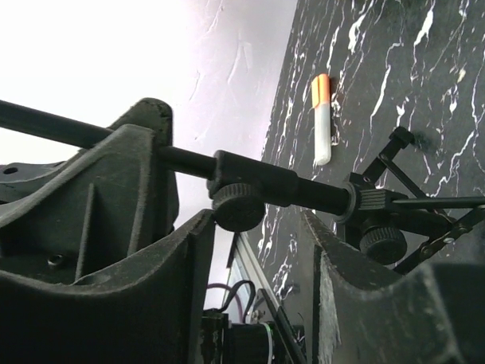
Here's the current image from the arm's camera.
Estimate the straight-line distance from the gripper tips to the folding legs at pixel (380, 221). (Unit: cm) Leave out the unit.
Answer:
6.0
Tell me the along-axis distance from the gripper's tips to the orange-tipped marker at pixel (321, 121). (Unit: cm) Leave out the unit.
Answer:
23.5
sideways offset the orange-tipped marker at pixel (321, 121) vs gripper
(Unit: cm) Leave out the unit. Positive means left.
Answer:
-7.0
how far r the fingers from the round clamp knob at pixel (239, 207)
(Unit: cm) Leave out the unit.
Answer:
1.6
